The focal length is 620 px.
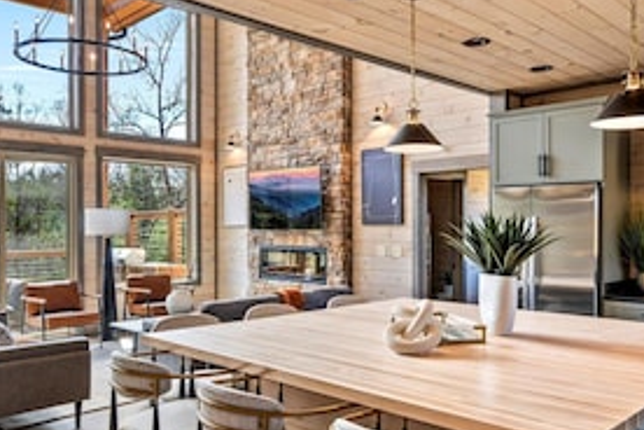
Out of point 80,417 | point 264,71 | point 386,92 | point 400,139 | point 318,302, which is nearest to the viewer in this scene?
point 400,139

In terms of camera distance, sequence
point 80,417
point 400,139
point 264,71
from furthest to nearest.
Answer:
1. point 264,71
2. point 80,417
3. point 400,139

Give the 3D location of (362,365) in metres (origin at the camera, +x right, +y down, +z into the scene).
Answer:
(0.13, 0.49, 1.98)

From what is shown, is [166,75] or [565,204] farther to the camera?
[166,75]

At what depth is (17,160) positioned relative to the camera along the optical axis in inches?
280

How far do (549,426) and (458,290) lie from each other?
5.20 m

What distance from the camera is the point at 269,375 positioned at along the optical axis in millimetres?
1947

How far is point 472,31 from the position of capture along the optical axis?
12.0ft

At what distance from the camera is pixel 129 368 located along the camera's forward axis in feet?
7.05

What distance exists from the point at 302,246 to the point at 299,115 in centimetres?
159

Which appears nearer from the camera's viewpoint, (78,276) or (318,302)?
(318,302)

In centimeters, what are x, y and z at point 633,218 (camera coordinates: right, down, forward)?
(237, 3, 467)

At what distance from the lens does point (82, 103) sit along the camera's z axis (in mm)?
7622

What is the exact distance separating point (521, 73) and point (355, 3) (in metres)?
1.94

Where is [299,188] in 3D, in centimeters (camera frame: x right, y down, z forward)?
(-26, -31, 745)

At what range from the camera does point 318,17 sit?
3.43 meters

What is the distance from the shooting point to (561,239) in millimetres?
4549

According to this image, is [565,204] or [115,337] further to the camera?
[115,337]

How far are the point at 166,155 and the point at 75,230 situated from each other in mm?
1592

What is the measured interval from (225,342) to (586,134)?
3.18 m

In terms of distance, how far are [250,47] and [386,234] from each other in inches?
131

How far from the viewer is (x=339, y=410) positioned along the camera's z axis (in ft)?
6.24

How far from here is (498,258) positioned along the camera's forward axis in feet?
8.12
